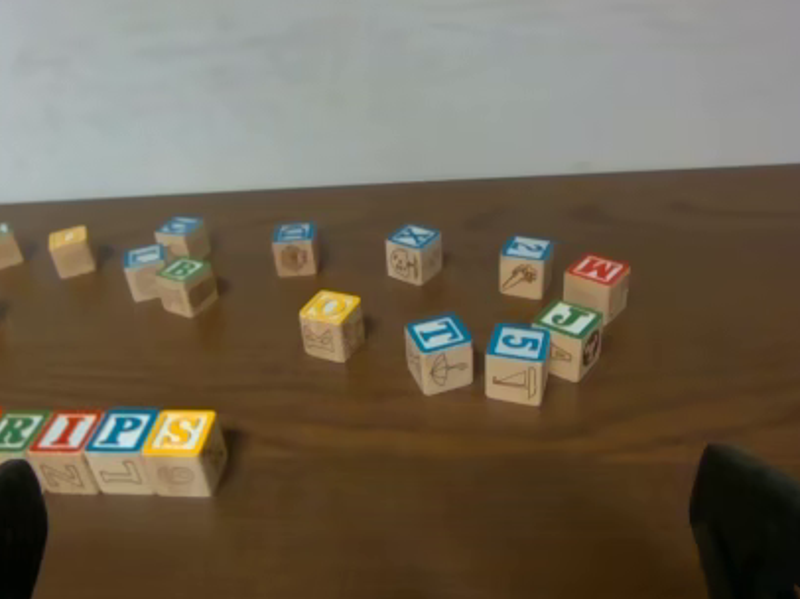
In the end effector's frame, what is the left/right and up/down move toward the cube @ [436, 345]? Right by 4.4 centimeters, then down by 10.7 centimeters.
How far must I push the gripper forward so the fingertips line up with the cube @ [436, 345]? Approx. 23.3 centimeters.
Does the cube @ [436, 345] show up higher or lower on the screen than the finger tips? Higher.
